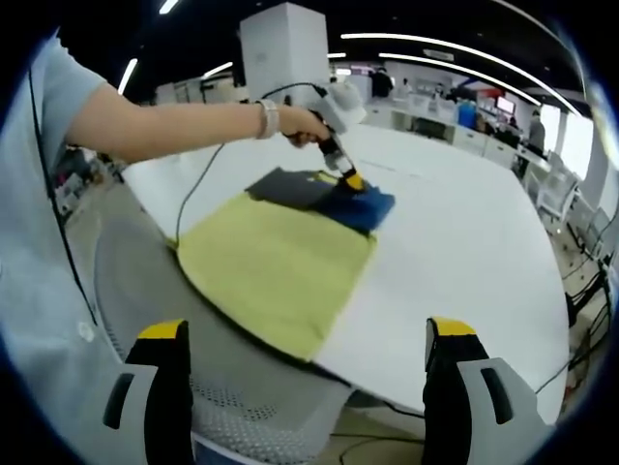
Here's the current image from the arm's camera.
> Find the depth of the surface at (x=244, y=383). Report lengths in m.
0.187 m
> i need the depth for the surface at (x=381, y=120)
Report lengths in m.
2.084 m
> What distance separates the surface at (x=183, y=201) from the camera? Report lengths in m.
0.531 m
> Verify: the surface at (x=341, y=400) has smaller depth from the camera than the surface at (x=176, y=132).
yes
